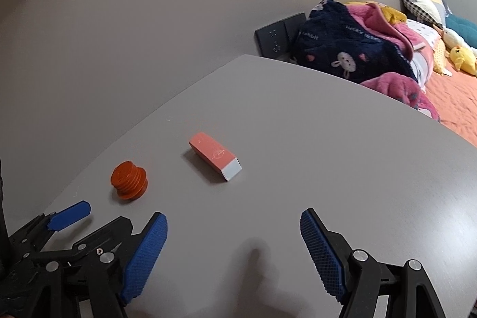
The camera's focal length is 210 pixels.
width (the box) = 2 cm
the black wall socket distance from viewpoint = 42 cm
the cap depth value = 21 cm
